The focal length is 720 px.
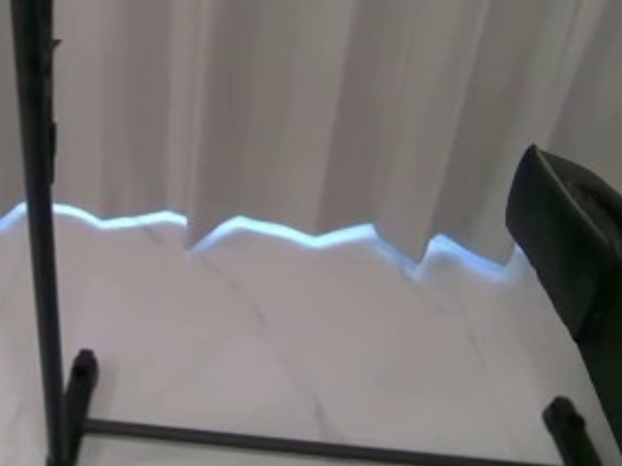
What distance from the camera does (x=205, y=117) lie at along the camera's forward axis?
125.1 cm

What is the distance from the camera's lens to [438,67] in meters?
1.264

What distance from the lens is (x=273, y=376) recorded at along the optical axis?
1142 mm

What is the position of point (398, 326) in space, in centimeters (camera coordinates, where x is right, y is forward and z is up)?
(14.7, 129.5, -16.0)

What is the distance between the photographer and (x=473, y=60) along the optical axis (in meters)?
1.246

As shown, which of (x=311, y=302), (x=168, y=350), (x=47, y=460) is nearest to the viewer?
(x=47, y=460)

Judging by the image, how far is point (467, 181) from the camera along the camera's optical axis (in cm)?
140.2

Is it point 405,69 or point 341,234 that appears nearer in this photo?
point 405,69

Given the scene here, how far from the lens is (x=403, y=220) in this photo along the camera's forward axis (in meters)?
1.425

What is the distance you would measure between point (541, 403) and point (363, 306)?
0.315 meters

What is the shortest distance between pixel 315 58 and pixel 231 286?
1.417 feet

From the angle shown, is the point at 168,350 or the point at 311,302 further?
the point at 311,302

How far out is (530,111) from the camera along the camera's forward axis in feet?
4.339

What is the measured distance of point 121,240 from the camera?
134.5 cm

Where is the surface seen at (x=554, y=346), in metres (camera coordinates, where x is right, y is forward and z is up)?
(0.408, 1.323, -0.191)

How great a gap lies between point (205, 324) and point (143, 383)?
0.169m

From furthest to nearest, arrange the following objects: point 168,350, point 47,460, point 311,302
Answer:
point 311,302 > point 168,350 > point 47,460

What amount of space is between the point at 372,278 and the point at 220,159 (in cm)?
36.2

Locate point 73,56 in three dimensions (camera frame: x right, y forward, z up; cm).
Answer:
(-41.4, 119.4, 31.2)

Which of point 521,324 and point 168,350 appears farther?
point 521,324

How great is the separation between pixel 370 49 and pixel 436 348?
0.519 m

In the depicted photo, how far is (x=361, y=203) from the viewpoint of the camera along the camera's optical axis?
1.441m

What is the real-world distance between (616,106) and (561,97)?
12.3cm
